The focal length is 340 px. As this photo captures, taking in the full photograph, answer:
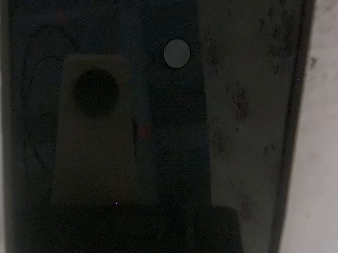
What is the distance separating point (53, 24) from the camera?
8.8 cm

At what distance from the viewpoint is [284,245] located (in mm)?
110

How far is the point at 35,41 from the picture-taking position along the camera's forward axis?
0.09 meters

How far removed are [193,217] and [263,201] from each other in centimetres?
2.0

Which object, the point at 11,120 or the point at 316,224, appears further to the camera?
the point at 316,224

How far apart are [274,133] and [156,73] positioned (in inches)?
1.42

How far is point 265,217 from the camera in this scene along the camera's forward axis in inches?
4.00

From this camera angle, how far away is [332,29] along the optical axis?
10.8 centimetres

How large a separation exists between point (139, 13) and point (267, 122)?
0.04 metres

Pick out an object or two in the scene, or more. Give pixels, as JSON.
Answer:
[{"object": "phone", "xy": [153, 144]}]

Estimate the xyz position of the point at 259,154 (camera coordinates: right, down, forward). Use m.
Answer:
(0.024, 0.008, 0.101)

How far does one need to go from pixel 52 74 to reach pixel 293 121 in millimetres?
66

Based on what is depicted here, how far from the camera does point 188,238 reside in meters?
0.10

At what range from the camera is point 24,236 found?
86 mm

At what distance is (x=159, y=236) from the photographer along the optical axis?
96 mm

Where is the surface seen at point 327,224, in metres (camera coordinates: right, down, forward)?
(0.047, 0.029, 0.113)
